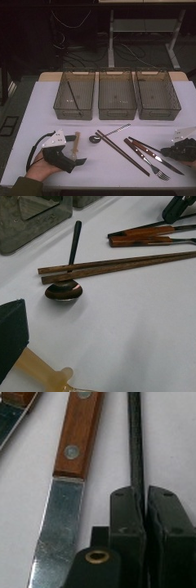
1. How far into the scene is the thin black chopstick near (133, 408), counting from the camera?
4.9 inches
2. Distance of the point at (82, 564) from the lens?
2.6 inches
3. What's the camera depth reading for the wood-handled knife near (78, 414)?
4.6 inches
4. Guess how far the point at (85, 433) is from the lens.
4.5 inches
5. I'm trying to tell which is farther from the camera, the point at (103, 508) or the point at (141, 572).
the point at (103, 508)
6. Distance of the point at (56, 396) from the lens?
5.2 inches
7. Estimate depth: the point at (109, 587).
2.3 inches
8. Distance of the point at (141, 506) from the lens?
3.8 inches
